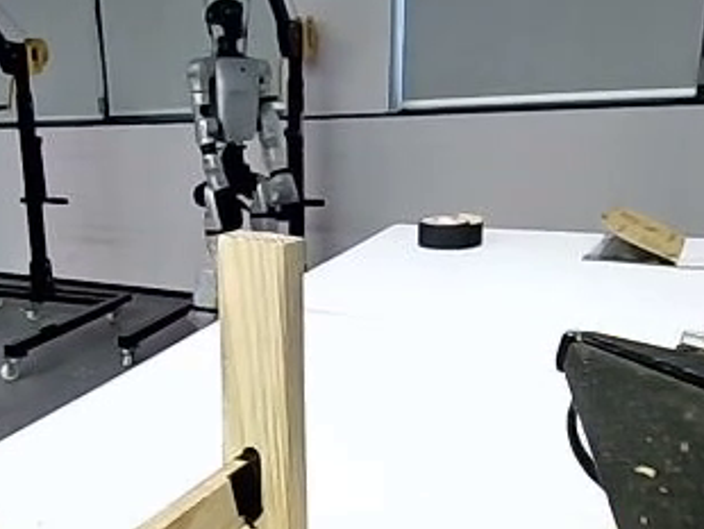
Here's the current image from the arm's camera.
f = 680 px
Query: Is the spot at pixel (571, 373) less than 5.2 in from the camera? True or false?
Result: true
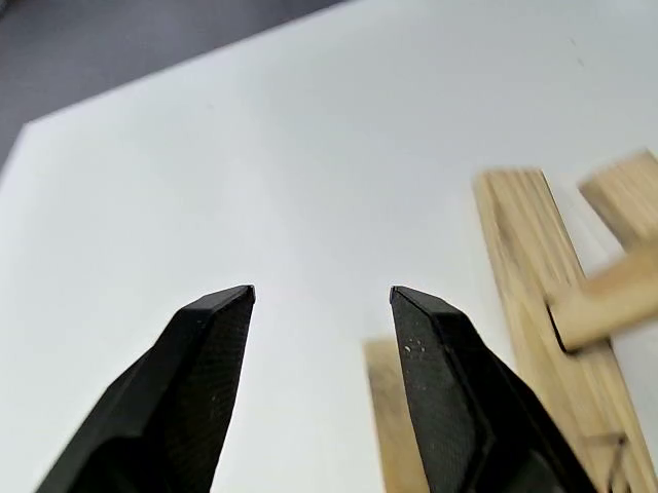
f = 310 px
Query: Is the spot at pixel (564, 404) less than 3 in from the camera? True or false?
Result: false
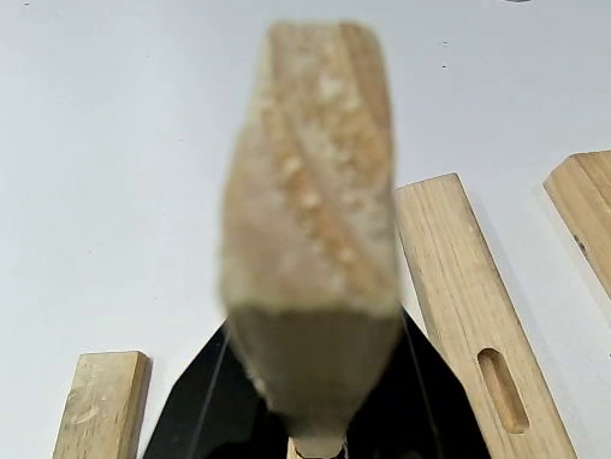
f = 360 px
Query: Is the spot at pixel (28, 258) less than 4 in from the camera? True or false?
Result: false
